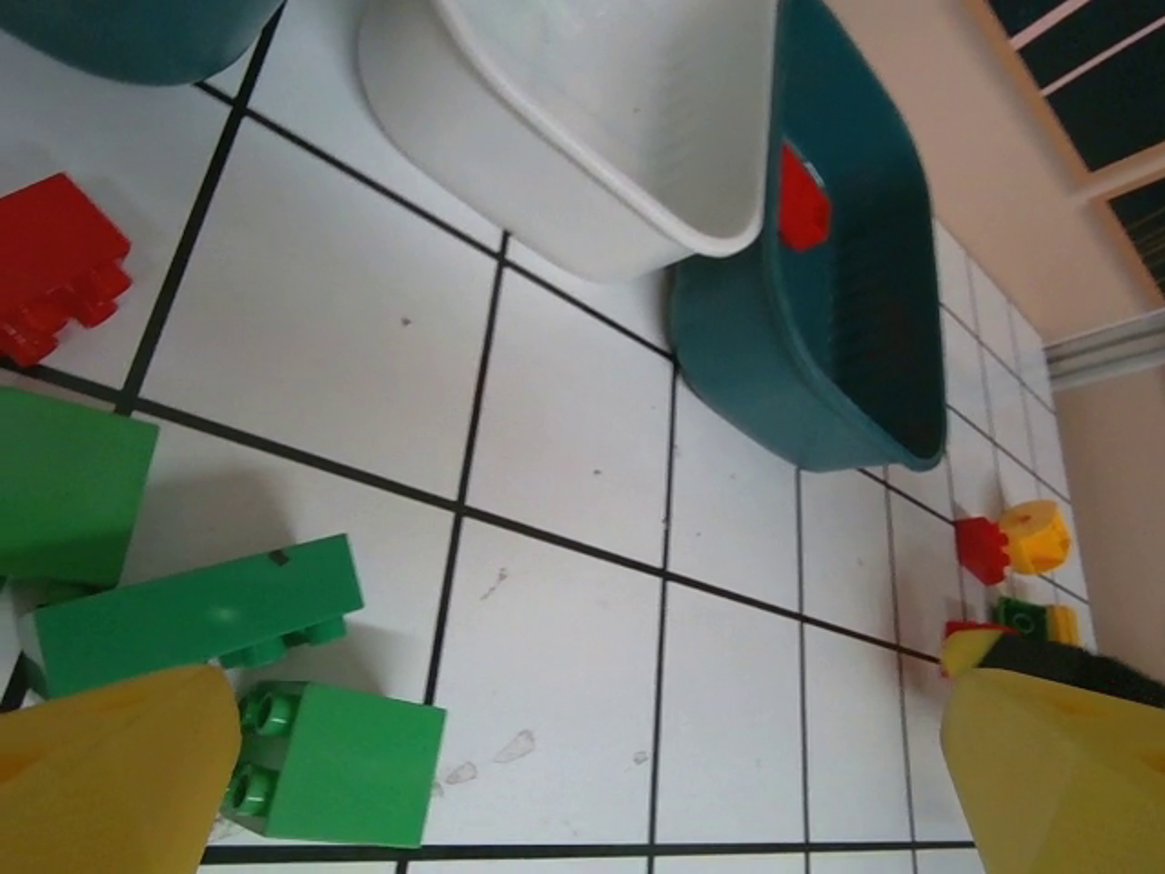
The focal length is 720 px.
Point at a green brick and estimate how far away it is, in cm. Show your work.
Location: (75, 463)
Edges: (61, 580), (79, 406)
Apparent size = √((79 − 61)² + (580 − 406)²) = 175 px
Actual size ≈ 3.8 cm
Depth = focal length × actual size / apparent size = 720 × 3.8 / 175 = 15.6 cm
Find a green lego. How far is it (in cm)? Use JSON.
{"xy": [337, 763], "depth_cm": 16.2}
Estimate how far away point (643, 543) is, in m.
0.291
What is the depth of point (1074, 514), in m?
0.764
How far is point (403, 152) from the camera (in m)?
0.253
